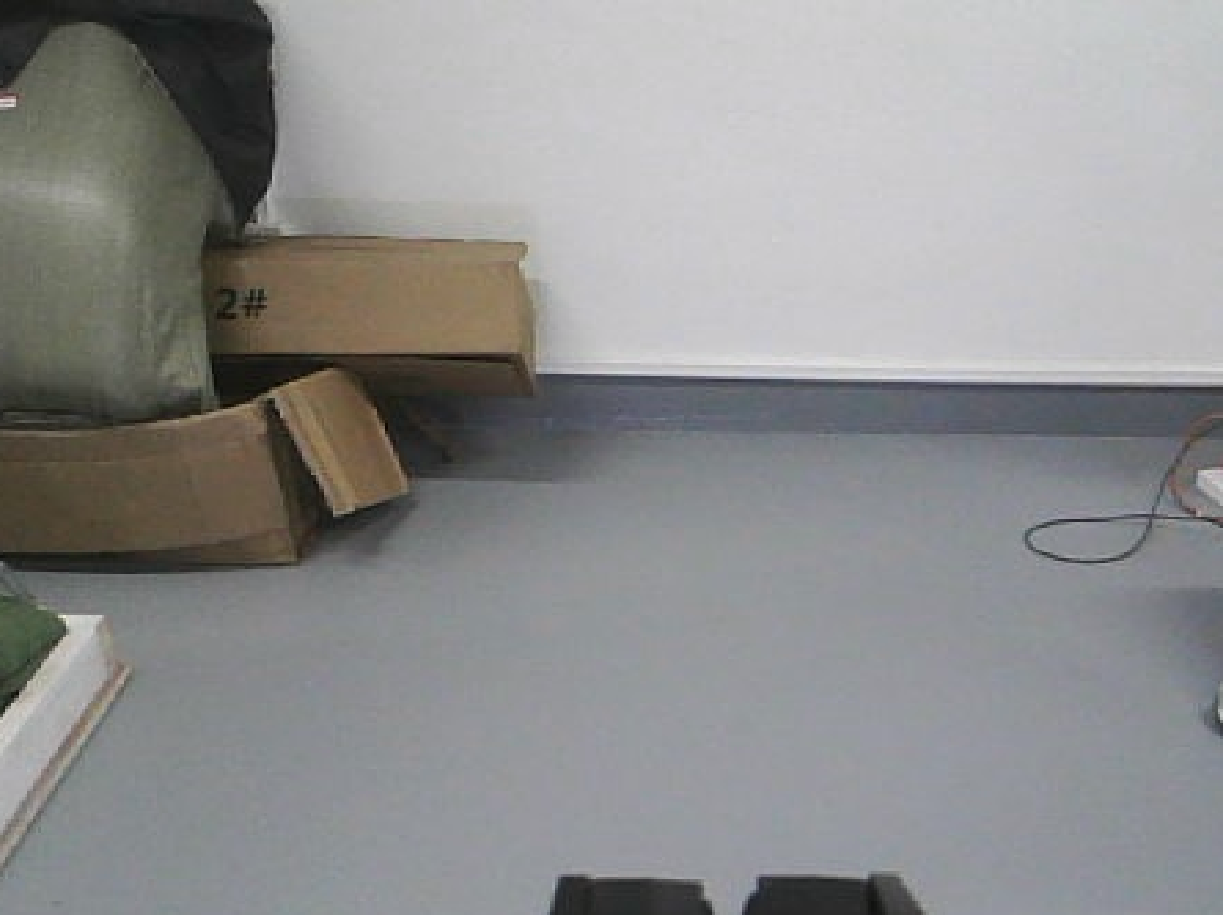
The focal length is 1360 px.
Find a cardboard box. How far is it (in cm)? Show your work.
Location: (413, 314)
Edges: (368, 385), (371, 240)
Span in the image = √((371 − 368)² + (385 − 240)²) = 145 px
Physical span ≈ 25.1 cm
Depth = focal length × physical span ÷ span in the image = 1360 × 25.1 ÷ 145 = 235.4 cm
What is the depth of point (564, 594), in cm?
205.4
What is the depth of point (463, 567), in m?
2.117
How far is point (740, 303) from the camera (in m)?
2.482
